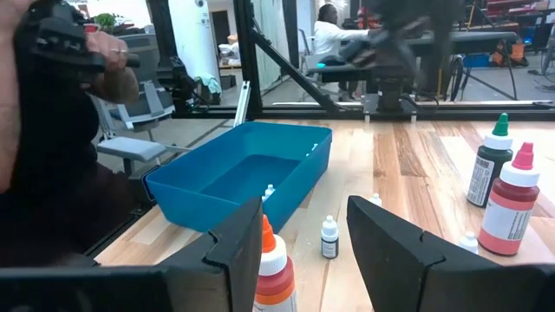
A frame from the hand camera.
If this photo were rotated a quarter turn counterclockwise, would the white cap at pixel 330,230 end up above or below the green cap at pixel 499,131? Format: JSON
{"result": "below"}
If you cropped rows off the bottom of the photo one at a time, which of the red bottle at pixel 515,191 or the green cap at pixel 499,131 would disappear first? Format: JSON
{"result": "the red bottle"}
Suppose a toy car drives from the green cap at pixel 499,131 straight to the photo's left side. Does it have to cross the middle of the photo? Format: JSON
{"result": "yes"}
Poking the red bottle at pixel 515,191 so it drifts away from the white cap at pixel 330,230: right or left side, as the camera sees it? Format: JSON
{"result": "left"}
